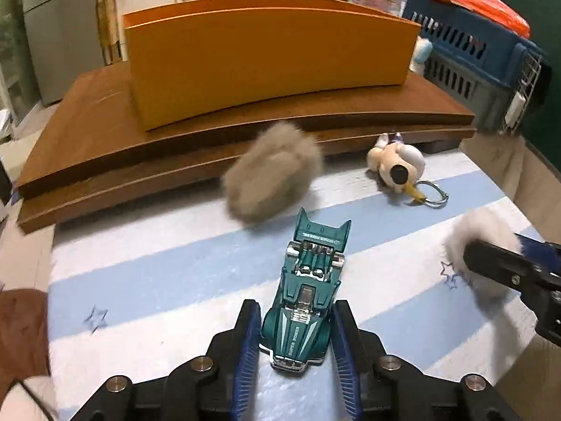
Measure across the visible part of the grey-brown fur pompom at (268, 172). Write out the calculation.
Real size ≈ 3.9 cm
Edge pixels: (245, 152), (299, 200)
Size in the image = √((299 − 245)² + (200 − 152)²) = 72 px
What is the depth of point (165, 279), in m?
0.136
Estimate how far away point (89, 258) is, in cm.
13.6
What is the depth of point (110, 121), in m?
0.160
